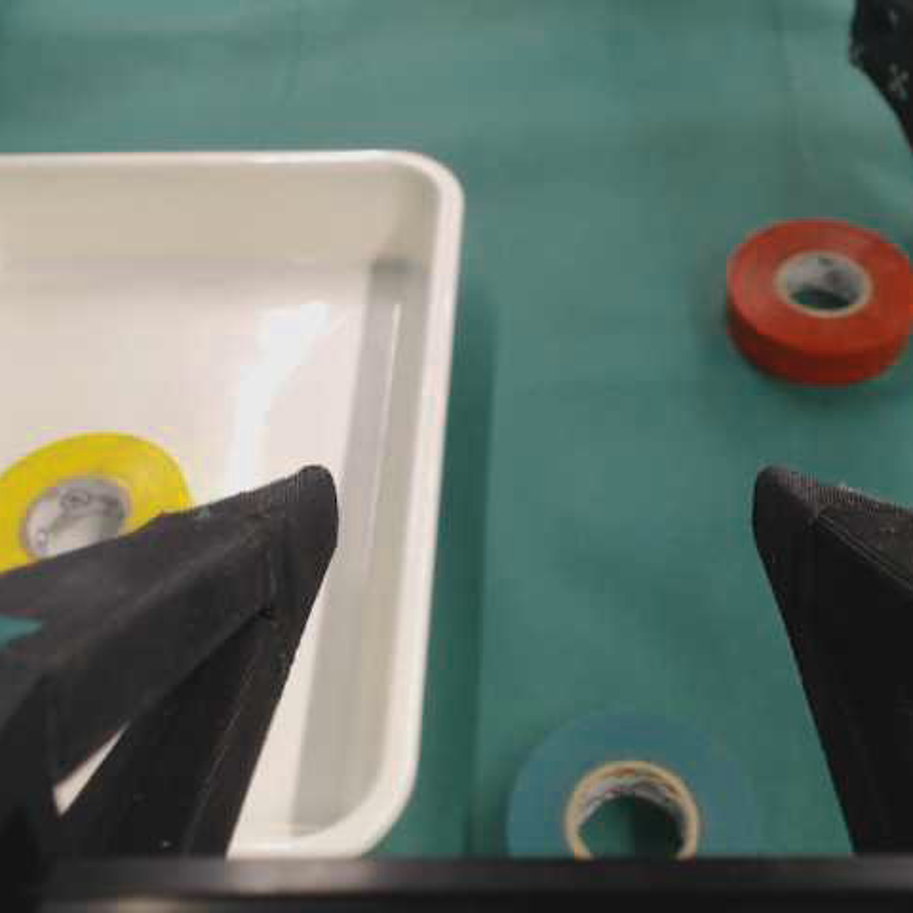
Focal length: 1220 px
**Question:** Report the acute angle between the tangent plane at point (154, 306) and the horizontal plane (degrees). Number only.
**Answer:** 0

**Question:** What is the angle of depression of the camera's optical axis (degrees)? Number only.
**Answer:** 51

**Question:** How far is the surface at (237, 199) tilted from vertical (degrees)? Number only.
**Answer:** 17

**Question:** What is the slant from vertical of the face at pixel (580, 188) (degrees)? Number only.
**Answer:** 90

